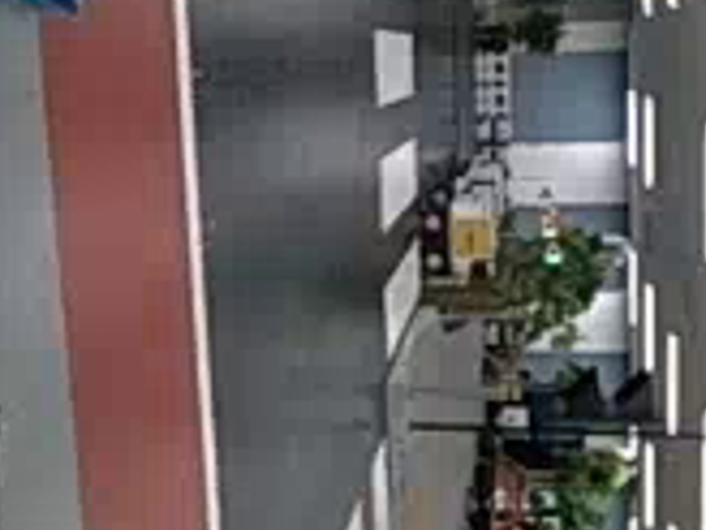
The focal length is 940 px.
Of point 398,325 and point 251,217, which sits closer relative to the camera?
point 251,217

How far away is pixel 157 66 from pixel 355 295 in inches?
121.83

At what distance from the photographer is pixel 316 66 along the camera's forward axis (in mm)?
4862

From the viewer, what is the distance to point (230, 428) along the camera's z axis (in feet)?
11.749

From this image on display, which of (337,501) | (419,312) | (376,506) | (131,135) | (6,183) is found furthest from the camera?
(419,312)

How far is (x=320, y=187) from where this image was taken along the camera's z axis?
4.999m

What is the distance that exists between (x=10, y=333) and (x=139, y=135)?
2.848 feet

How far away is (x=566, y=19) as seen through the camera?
13208 millimetres

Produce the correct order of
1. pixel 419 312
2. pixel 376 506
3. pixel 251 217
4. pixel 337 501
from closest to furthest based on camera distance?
pixel 251 217 → pixel 337 501 → pixel 376 506 → pixel 419 312

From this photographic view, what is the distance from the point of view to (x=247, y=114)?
375.2cm

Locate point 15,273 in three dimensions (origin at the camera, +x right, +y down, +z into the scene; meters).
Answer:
(-0.761, 0.016, 2.119)

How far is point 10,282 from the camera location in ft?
6.912

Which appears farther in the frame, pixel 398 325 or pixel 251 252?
pixel 398 325

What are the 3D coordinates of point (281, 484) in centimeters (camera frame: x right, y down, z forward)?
(-31.4, 96.1, 424.5)

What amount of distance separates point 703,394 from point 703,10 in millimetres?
3677

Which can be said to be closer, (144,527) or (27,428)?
(27,428)

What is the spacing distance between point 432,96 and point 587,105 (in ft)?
14.563

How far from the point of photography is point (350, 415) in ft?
18.659

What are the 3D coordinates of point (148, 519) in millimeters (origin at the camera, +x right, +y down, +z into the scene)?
(-609, 749, 2868)

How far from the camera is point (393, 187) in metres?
7.287

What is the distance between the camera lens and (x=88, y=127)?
2460 mm

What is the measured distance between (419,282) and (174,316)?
5.892 meters

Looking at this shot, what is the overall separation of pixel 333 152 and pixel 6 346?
3371 millimetres
